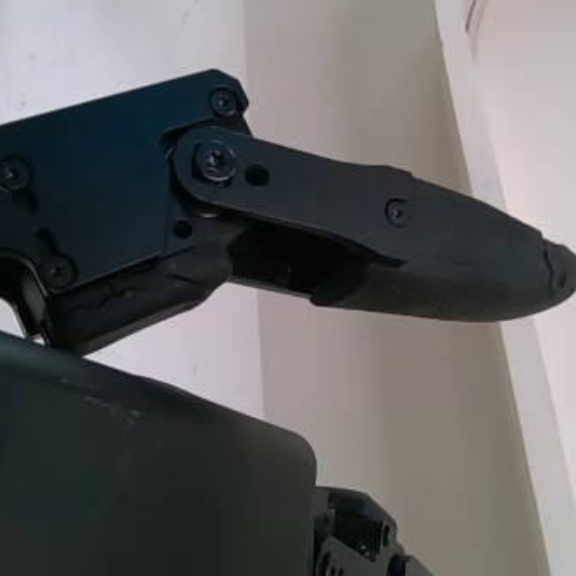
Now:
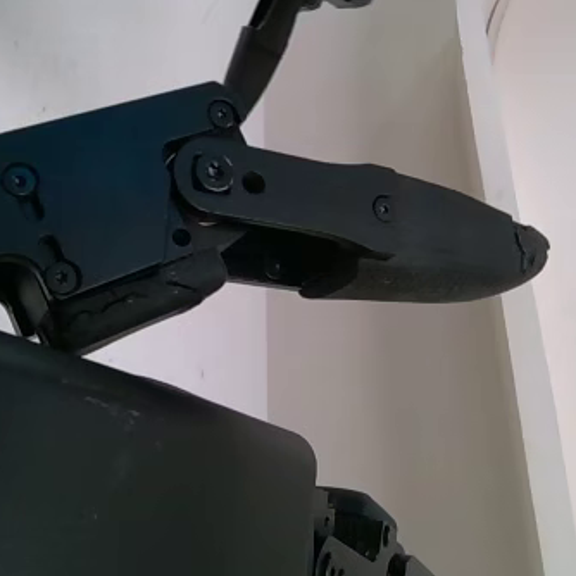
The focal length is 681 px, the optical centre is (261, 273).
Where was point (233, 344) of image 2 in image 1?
[226, 343]
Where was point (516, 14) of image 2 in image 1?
[495, 9]
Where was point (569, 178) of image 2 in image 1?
[555, 167]
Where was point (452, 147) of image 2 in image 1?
[437, 142]
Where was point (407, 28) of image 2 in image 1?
[388, 27]
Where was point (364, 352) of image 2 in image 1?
[358, 348]
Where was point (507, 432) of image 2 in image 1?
[504, 420]
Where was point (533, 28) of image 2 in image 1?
[512, 22]
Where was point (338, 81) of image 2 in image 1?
[322, 83]
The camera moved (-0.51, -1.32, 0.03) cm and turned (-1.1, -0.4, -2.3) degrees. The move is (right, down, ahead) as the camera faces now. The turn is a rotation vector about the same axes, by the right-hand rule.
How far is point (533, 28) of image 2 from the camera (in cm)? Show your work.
In image 1: (512, 22)
Lens distortion: small
Without the rotation = (512, 22) rotated by (1.1, 0.4, 2.3) degrees = (529, 17)
Shift in y = 17 - 28 = -11 px
Pixels from centre = 17 - 273 = -256 px
Depth = (focal length * move down - pixels from centre * move ahead) / shift = (681 * (-1.32) - (-256) * 0.03) / (-11) = (-898.92 - (-7.68)) / (-11) = -891.24 / (-11) = 81.0 cm
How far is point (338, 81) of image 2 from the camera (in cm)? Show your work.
In image 1: (322, 83)
Lens distortion: small
Without the rotation = (322, 83) rotated by (1.1, 0.4, 2.3) degrees = (335, 71)
Shift in y = 71 - 81 = -10 px
Pixels from centre = 71 - 273 = -202 px
Depth = (focal length * move down - pixels from centre * move ahead) / shift = (681 * (-1.32) - (-202) * 0.03) / (-10) = (-898.92 - (-6.06)) / (-10) = -892.86 / (-10) = 89.3 cm
